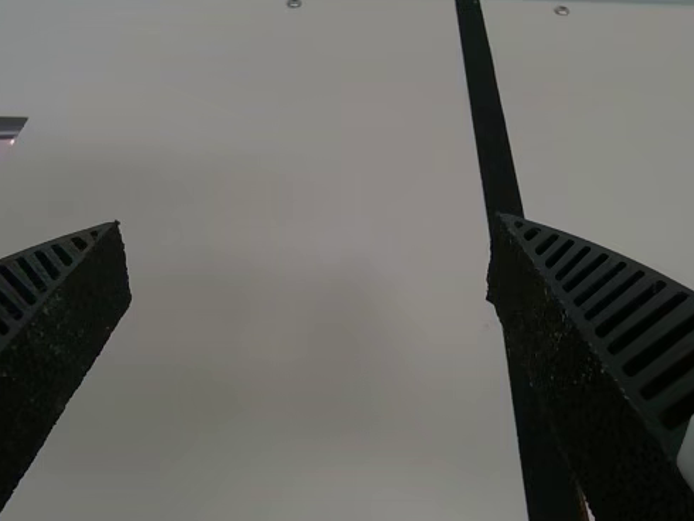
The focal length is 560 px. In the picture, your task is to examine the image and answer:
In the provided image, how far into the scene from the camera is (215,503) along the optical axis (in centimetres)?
26.0

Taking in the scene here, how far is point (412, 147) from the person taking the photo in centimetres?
40.2

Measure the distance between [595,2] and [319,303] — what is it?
0.478m

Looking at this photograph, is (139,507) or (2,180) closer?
(139,507)

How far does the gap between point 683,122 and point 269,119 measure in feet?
1.041

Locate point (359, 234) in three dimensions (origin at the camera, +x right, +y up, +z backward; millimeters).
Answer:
(8, 17, -354)

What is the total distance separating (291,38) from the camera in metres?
0.482

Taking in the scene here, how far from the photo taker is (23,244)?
0.348 m

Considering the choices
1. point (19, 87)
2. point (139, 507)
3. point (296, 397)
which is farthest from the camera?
point (19, 87)

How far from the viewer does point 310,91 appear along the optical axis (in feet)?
1.440

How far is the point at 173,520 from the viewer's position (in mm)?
255

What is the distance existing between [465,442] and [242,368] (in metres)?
0.120

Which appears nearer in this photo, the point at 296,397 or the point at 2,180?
the point at 296,397

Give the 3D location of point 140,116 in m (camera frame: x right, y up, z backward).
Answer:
(-0.158, 0.110, -0.421)

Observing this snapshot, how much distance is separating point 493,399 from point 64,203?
0.974ft

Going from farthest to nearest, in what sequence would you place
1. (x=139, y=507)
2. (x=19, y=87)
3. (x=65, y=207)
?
(x=19, y=87) > (x=65, y=207) > (x=139, y=507)

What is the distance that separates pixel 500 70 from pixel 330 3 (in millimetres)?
178

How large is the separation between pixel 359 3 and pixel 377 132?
184 millimetres

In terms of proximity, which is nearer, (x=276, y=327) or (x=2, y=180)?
(x=276, y=327)

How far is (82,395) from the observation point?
28.9 cm

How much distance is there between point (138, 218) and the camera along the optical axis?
36.0cm

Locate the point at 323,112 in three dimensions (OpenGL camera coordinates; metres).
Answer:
(-0.018, 0.114, -0.424)

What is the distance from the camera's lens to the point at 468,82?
447 mm
